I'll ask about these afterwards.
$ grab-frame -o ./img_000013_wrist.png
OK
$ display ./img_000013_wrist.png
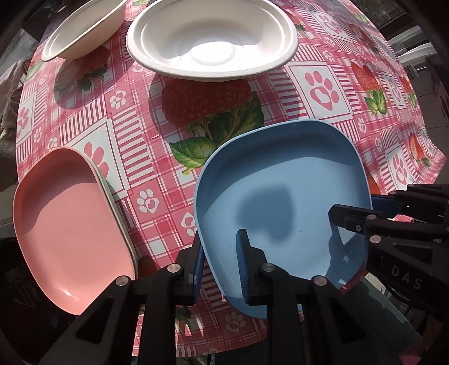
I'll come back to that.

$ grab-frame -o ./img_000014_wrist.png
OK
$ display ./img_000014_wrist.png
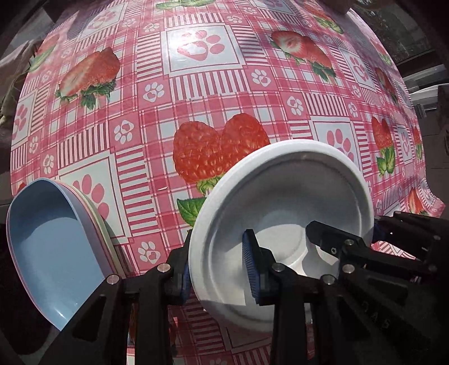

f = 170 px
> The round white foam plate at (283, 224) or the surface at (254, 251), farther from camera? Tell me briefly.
I'd go with the round white foam plate at (283, 224).
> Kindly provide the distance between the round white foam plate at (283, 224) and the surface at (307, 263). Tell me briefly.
Best guess: 4.9 cm.
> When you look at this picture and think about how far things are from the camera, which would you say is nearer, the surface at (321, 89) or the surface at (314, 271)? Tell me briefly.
It's the surface at (314, 271).
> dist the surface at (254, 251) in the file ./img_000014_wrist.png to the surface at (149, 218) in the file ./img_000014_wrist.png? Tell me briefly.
Straight line: 9.7 cm.
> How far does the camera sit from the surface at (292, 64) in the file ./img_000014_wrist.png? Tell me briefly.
Maybe 16.3 cm.
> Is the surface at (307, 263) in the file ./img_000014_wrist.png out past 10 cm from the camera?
yep
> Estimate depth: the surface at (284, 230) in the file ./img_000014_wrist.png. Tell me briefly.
Looks like 14.6 cm.
